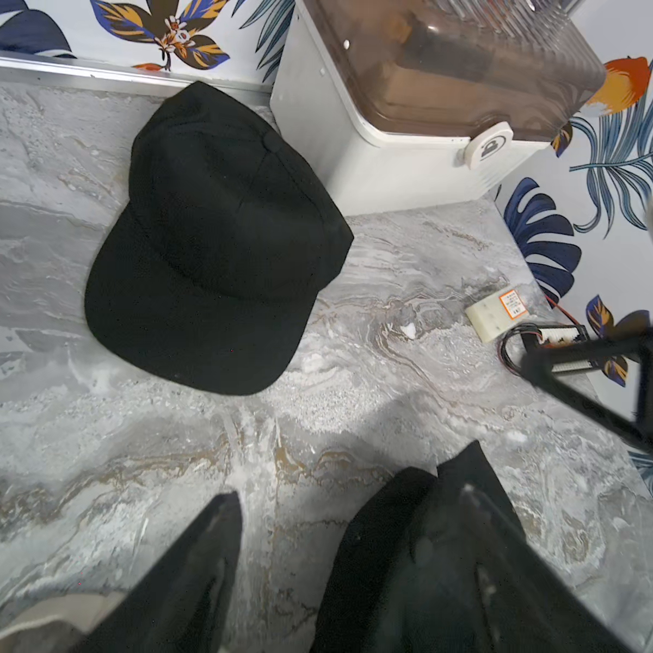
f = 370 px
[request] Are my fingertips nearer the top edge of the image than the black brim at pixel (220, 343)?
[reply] No.
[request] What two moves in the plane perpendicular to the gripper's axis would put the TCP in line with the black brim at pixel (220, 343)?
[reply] Aligning the claw with the black brim at pixel (220, 343) in the gripper's own frame takes 10.7 centimeters to the left and 7.0 centimeters down.
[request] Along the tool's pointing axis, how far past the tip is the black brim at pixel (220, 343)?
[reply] 19.2 centimeters along the approach axis.
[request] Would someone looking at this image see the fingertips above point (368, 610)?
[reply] Yes.
